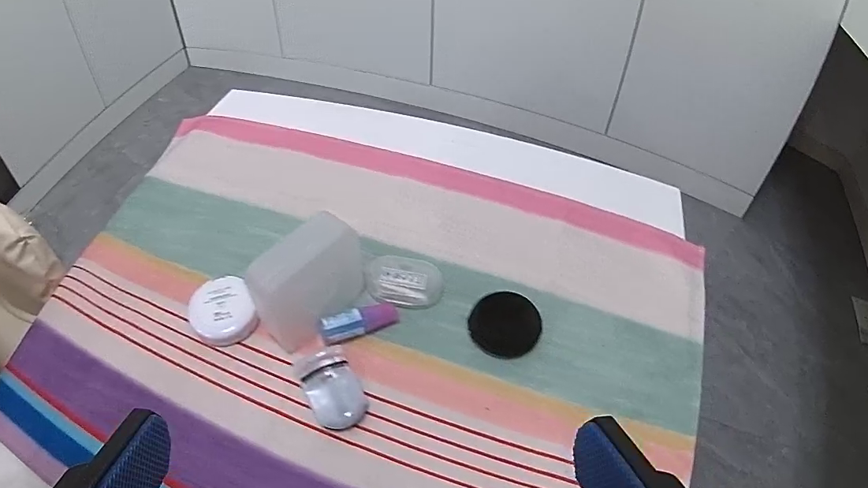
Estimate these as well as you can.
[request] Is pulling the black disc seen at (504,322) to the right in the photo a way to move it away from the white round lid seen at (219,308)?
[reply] yes
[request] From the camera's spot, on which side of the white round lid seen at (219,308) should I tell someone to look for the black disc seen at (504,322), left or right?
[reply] right
